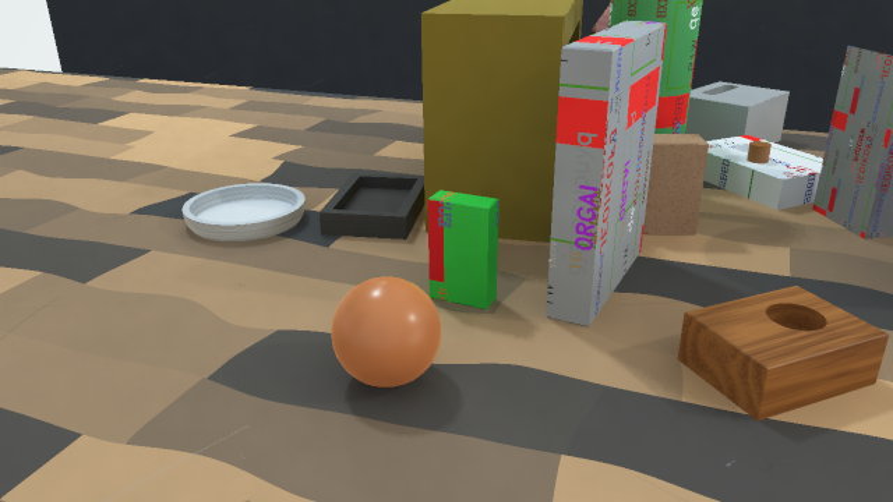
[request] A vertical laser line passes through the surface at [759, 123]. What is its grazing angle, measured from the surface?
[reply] about 0°
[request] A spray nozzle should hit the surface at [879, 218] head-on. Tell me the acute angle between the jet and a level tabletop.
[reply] about 0°
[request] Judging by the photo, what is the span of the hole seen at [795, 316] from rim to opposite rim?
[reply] about 0.022 meters
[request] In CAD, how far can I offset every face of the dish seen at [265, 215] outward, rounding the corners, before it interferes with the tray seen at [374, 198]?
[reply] about 0.016 meters
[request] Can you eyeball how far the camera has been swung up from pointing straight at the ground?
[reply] about 66°
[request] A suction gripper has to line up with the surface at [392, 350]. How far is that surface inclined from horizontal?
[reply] about 79°
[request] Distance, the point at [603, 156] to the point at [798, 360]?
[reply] about 0.105 meters
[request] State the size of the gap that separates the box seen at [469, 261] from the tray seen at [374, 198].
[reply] about 0.064 meters
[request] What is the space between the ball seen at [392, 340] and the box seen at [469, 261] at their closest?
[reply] about 0.046 meters
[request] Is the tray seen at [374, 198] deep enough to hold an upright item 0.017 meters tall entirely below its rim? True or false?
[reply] false
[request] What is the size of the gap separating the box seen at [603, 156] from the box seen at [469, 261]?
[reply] about 0.027 meters
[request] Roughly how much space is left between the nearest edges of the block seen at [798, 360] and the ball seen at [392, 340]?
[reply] about 0.099 meters
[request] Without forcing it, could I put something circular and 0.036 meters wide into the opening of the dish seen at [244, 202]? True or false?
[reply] true
